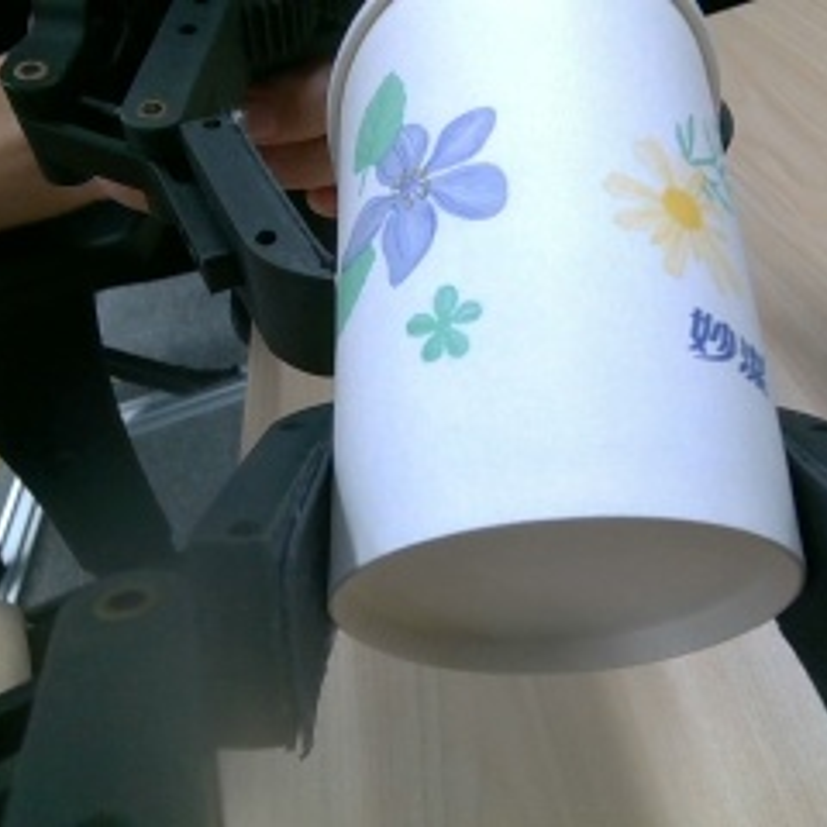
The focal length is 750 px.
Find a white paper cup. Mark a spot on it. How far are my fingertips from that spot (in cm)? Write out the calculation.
Where the fingertips would meet: pixel (540, 456), depth: about 11.2 cm
White paper cup: pixel (566, 532), depth: about 6.1 cm
Forward = object depth - fingertip depth = 6.1 - 11.2 = -5.1 cm
Right of the fingertips: about -0.2 cm
Down from the fingertips: about 0.3 cm
Total distance = sqrt(forward^2 + right^2 + down^2) = sqrt((-5.1)^2 + (-0.2)^2 + 0.3^2) = 5.1 cm
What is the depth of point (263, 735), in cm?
7.0
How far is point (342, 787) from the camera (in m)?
0.184
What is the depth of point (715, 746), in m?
0.169
